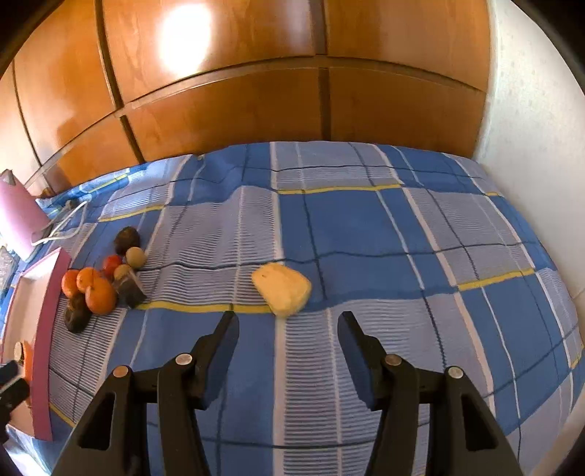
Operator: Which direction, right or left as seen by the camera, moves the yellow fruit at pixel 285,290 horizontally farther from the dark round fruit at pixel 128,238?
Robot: Right.
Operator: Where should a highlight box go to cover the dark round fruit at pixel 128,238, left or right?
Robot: Left.
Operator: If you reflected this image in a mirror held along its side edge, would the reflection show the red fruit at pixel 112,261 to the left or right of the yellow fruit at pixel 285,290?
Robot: Right.
